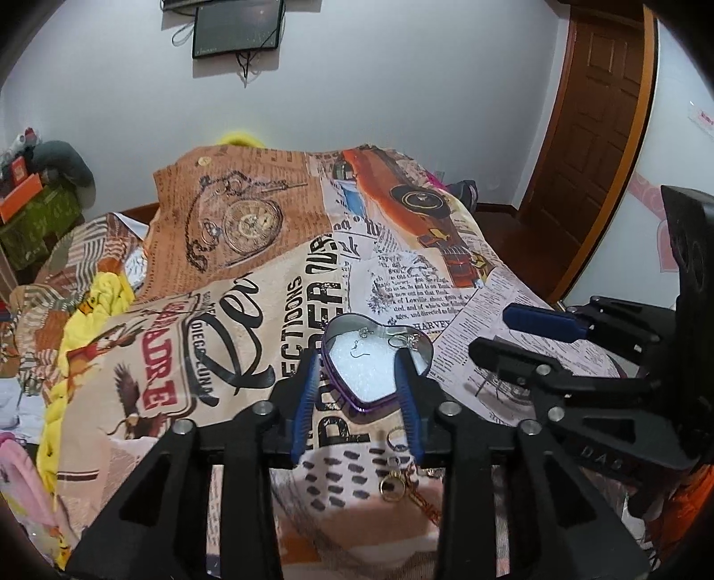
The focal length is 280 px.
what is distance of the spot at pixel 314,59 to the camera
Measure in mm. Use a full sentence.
The spot at pixel 314,59 has a depth from the camera of 951 mm.
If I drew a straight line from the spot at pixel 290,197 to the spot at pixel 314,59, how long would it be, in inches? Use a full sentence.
As the crow flies, the spot at pixel 290,197 to the spot at pixel 314,59 is 39 in.
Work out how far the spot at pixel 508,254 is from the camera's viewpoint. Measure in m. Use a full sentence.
Seen from the camera, the spot at pixel 508,254 lies at a depth of 1.59 m.
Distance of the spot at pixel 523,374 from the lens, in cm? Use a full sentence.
The camera is separated from the spot at pixel 523,374 by 11 cm.
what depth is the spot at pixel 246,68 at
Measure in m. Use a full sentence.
The camera sees the spot at pixel 246,68 at a depth of 0.88 m.
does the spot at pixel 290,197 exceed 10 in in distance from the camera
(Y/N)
Y.
